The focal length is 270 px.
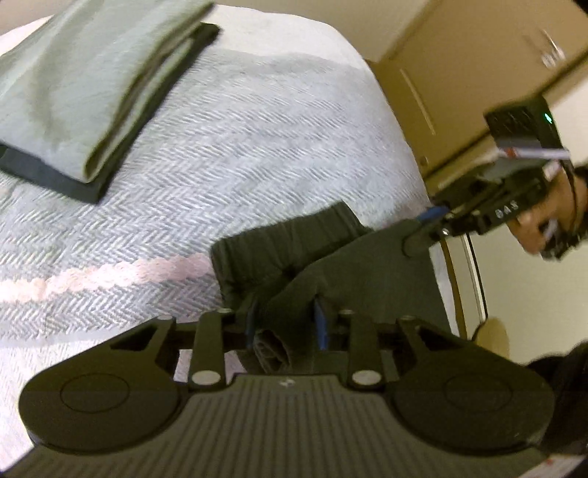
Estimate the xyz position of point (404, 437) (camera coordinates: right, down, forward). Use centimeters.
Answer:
(2.4, 4.1, 4.4)

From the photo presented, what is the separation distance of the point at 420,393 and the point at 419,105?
5.408ft

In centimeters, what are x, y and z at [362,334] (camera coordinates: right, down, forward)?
(2.2, 2.9, 8.4)

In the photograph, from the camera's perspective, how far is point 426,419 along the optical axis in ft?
0.15

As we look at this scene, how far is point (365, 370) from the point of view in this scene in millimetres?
67

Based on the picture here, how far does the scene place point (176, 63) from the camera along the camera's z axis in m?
0.25

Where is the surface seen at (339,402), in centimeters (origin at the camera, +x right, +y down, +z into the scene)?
(1.1, 3.7, 5.7)

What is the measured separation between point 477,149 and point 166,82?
132.5 centimetres

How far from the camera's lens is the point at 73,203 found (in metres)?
0.20

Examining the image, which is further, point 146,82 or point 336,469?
point 146,82

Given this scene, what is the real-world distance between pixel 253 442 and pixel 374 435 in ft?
0.08

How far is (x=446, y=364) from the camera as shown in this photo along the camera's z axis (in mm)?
63

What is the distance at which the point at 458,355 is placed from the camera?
0.218 feet

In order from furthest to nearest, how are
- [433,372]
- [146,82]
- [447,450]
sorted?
[146,82], [433,372], [447,450]

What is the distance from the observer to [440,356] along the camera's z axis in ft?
0.22

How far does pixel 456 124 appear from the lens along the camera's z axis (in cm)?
111.1

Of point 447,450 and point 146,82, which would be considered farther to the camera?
point 146,82

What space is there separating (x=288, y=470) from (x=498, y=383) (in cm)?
5.8

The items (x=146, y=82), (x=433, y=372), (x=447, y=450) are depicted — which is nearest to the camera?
(x=447, y=450)

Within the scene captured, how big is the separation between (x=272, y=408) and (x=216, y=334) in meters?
0.04

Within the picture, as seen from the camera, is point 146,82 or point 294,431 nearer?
point 294,431

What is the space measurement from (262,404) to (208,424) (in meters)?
0.01

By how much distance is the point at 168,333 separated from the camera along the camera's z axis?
8.1cm
